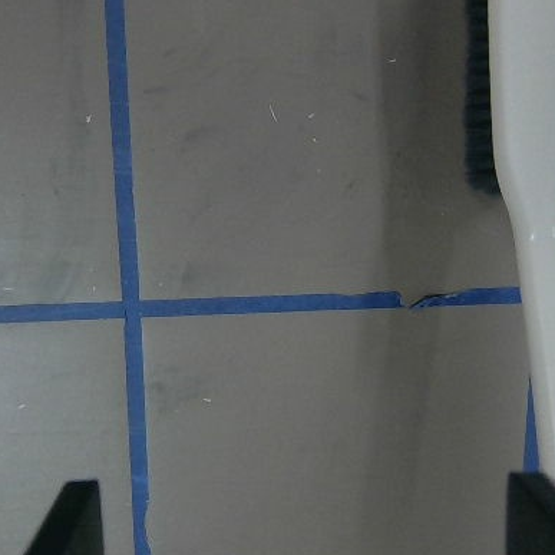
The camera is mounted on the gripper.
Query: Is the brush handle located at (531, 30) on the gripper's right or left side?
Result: Right
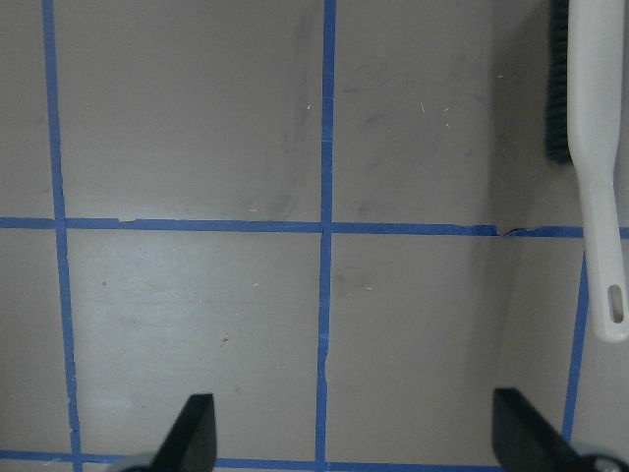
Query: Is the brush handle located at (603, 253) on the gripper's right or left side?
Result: Right
